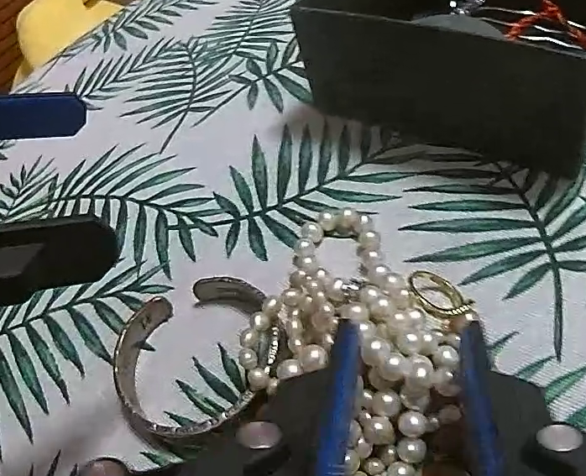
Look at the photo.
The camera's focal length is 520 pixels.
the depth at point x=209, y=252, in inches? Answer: 8.0 in
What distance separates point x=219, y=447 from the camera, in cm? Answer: 7.8 cm
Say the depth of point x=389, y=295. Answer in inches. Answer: 6.0 in
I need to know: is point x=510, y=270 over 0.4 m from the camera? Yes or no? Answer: no
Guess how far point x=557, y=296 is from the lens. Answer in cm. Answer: 15.0 cm
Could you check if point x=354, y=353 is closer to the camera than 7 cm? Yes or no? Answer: no
